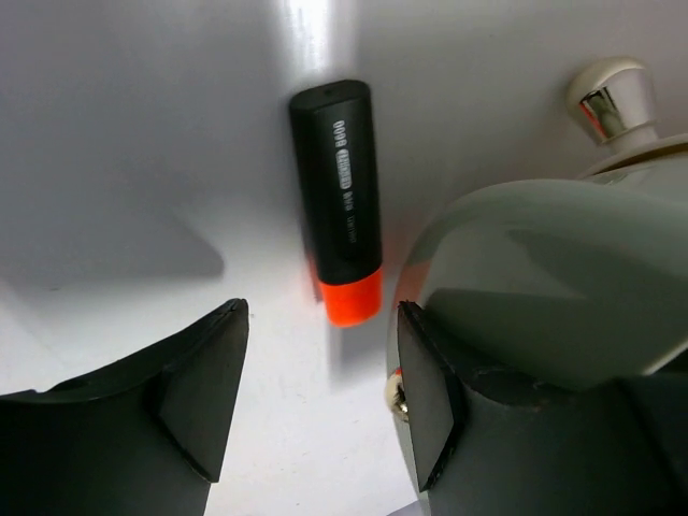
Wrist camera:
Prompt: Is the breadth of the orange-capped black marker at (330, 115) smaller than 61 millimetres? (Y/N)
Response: Y

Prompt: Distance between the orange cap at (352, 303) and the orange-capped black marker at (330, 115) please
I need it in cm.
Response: 8.4 centimetres

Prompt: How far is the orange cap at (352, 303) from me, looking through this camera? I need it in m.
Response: 0.177 metres

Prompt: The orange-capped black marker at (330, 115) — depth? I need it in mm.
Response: 116 millimetres

